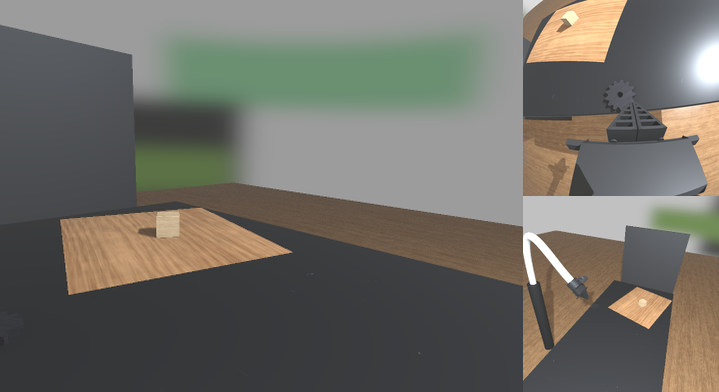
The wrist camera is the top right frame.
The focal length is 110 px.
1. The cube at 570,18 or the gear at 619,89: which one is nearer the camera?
the gear
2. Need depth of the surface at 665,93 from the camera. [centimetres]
19.0cm
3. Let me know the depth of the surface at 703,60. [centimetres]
18.2cm
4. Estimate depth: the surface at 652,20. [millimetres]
225mm
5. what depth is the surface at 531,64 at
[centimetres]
30.6cm
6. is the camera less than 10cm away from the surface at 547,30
no
